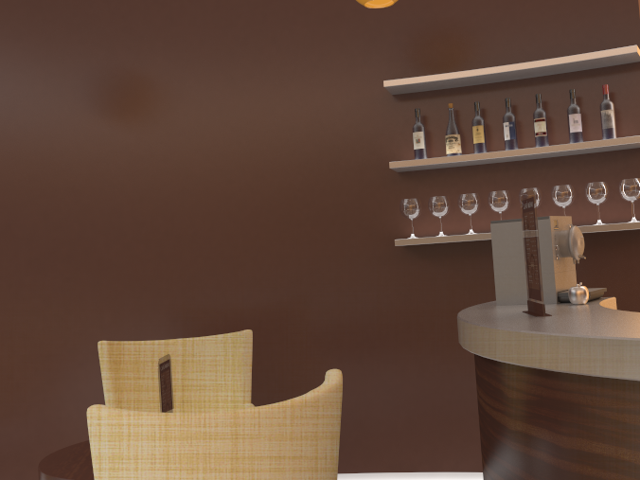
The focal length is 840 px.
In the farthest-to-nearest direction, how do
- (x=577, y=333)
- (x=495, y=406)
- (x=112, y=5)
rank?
(x=112, y=5), (x=495, y=406), (x=577, y=333)

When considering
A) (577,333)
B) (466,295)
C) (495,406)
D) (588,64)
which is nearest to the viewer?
(577,333)

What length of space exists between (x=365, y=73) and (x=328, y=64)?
230mm

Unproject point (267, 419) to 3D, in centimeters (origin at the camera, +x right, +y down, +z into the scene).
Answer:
(-13, 44, 205)

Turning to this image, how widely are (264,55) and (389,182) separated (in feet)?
3.46

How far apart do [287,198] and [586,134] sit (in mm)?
1702

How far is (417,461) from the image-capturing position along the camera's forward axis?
4742 mm

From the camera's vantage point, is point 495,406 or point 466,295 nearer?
point 495,406

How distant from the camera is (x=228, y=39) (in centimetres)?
495

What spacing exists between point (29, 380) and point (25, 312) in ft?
1.28

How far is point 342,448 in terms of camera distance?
4831mm

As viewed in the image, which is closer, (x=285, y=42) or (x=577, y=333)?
(x=577, y=333)

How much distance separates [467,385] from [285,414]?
276 centimetres

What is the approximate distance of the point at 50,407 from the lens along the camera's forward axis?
491 cm

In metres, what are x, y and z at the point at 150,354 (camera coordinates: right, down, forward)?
(-0.83, 0.56, 4.14)

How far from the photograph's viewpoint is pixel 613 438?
2.09 meters

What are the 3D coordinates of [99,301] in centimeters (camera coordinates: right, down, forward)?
(-129, 36, 494)

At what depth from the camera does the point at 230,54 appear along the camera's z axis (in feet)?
16.2

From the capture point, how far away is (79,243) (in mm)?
4939

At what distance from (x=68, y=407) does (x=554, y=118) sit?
320 cm

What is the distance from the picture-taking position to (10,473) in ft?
16.0

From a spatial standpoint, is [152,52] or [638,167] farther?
[152,52]

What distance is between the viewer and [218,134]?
16.2 feet
